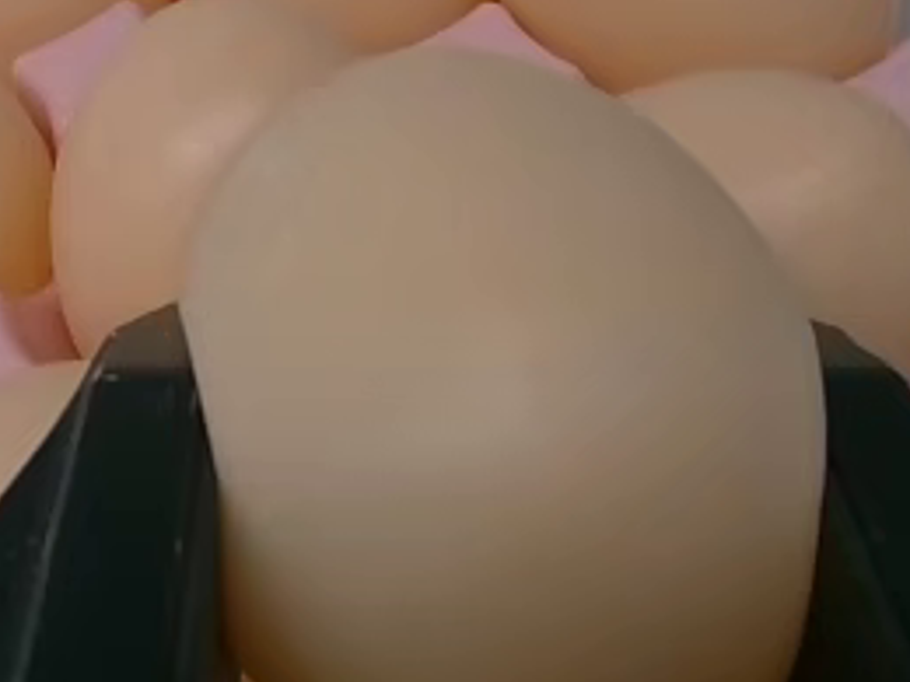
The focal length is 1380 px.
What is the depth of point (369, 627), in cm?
6.8
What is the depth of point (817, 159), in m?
0.11
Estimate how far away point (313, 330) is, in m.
0.07
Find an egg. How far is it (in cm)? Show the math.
Location: (509, 375)
Endpoints: (220, 472), (819, 385)
Span in the image = sqrt((819 - 220)^2 + (472 - 385)^2) = 605 px
Actual span: about 3.2 cm
Depth = focal length * actual span / span in the image = 1380 * 3.2 / 605 = 7.3 cm
